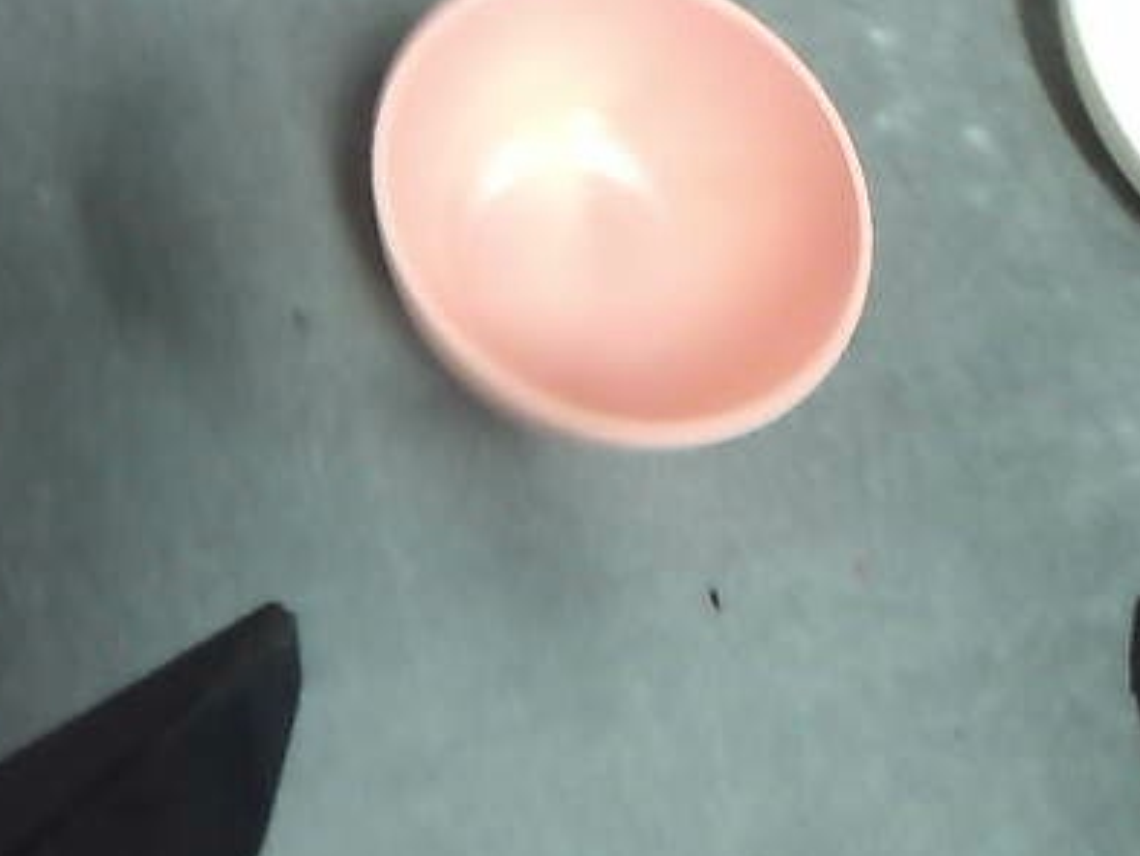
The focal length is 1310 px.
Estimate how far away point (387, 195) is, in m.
0.285
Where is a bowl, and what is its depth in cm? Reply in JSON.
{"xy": [619, 184], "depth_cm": 35.5}
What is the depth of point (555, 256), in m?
0.344
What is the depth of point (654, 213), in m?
0.355
